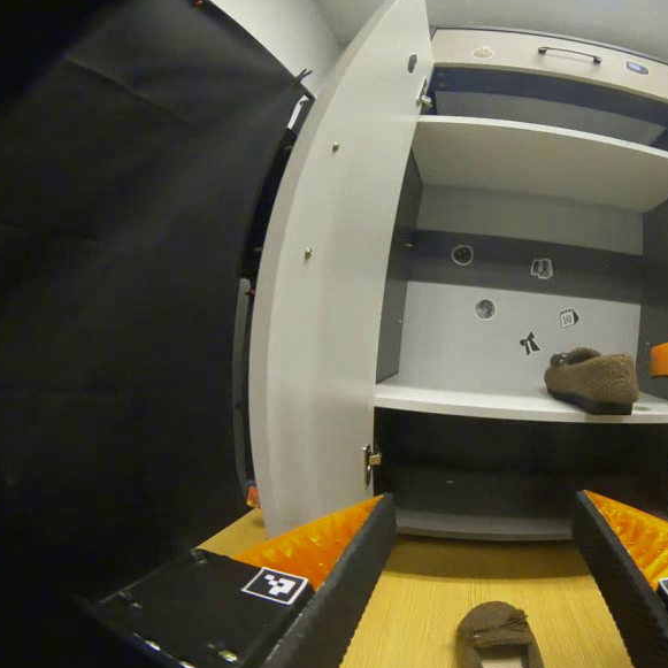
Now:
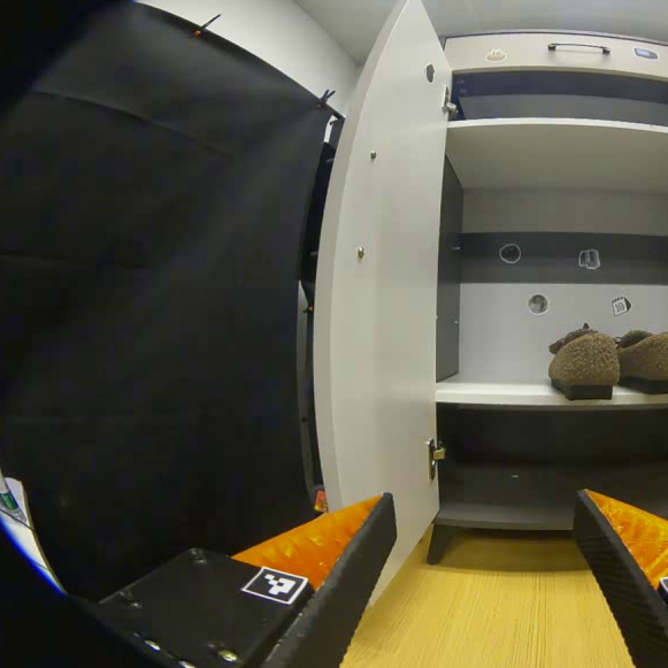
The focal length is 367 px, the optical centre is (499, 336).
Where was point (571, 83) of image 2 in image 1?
[554, 89]
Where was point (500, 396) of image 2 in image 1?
[440, 404]
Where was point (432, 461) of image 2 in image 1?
[368, 466]
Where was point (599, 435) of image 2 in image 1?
[536, 449]
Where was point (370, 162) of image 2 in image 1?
[332, 154]
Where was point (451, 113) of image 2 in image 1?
[424, 106]
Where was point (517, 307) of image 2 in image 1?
[464, 311]
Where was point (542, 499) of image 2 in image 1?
[475, 509]
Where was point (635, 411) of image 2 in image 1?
[575, 428]
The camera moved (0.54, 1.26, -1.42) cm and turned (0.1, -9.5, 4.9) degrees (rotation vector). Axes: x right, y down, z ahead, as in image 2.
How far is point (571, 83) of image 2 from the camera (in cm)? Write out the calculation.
Same point in image 1: (554, 89)
Lens distortion: too large to triangulate
Estimated depth: about 49.4 cm
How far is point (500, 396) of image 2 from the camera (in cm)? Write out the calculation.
Same point in image 1: (440, 404)
Lens distortion: too large to triangulate
Estimated depth: about 45.5 cm
